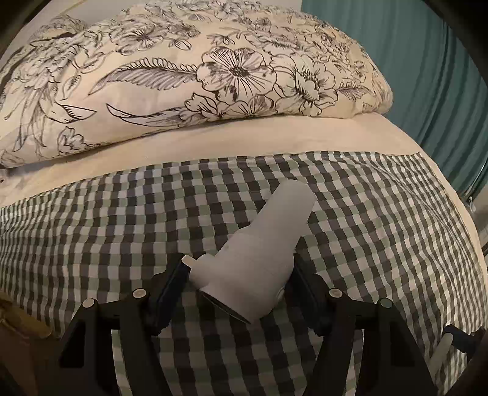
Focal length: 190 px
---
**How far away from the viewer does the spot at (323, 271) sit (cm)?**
12.0 centimetres

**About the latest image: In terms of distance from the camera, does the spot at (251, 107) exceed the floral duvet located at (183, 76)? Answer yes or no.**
Yes

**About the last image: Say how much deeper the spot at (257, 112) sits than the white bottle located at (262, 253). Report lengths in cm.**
14.4 centimetres

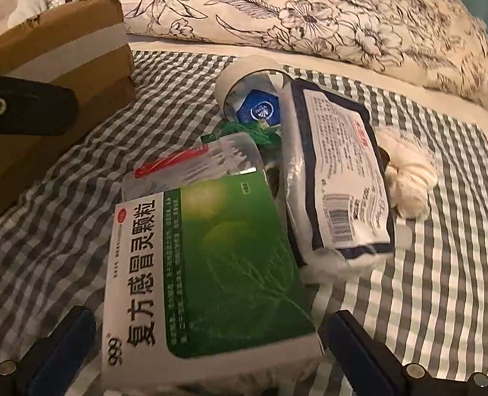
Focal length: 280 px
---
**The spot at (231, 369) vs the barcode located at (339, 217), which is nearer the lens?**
The spot at (231, 369)

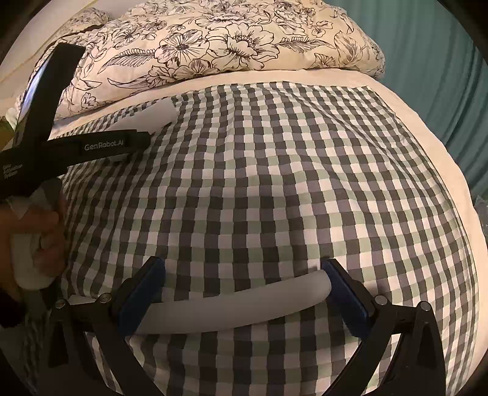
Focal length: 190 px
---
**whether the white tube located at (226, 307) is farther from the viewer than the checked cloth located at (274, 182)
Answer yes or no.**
No

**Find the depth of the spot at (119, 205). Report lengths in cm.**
14.6 centimetres

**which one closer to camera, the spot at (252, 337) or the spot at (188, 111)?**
The spot at (252, 337)

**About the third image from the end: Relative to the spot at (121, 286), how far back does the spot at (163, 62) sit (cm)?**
5.4 centimetres

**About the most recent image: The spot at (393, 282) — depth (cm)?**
8.9 centimetres

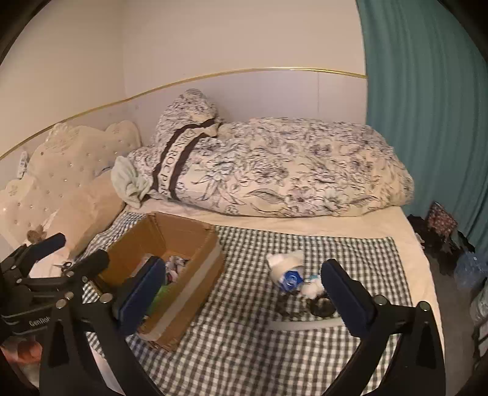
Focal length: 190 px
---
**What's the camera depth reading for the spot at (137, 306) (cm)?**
7.0 centimetres

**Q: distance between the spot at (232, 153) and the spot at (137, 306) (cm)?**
65.2 centimetres

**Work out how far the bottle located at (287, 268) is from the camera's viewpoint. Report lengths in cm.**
38.7 centimetres

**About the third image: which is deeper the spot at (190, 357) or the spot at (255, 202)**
The spot at (255, 202)

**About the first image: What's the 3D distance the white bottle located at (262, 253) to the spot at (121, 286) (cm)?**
9.9 centimetres

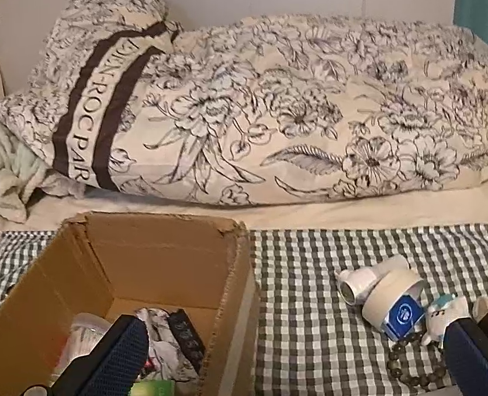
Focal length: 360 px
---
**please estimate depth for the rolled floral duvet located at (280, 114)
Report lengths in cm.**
59.5 centimetres

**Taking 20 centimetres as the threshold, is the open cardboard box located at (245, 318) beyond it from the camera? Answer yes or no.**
Yes

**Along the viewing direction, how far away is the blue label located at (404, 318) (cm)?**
37.8 centimetres

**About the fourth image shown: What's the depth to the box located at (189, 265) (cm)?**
32.3 centimetres

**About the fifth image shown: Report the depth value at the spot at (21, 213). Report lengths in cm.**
67.5 centimetres

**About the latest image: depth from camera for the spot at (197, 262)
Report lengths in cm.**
39.9 centimetres

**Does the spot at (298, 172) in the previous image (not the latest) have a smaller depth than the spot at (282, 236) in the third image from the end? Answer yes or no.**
No

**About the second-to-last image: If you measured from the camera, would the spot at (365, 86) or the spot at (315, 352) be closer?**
The spot at (315, 352)

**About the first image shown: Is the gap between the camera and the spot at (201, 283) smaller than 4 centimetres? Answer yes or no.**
No

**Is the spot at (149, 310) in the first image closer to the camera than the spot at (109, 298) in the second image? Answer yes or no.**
Yes

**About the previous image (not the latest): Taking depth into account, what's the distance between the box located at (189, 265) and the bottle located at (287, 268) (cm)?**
20.6 centimetres

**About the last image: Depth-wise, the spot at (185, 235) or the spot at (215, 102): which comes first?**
The spot at (185, 235)

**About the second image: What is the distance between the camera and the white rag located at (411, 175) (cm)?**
20.6 centimetres

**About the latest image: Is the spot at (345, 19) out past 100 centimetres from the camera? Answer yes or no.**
No

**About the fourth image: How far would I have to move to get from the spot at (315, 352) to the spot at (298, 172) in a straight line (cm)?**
54.8 centimetres

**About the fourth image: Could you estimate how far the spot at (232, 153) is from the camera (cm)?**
67.8 centimetres

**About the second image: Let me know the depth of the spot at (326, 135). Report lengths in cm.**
16.1 centimetres

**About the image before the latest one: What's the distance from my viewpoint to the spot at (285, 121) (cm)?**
79.6 centimetres

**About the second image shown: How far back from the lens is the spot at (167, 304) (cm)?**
9.0 centimetres

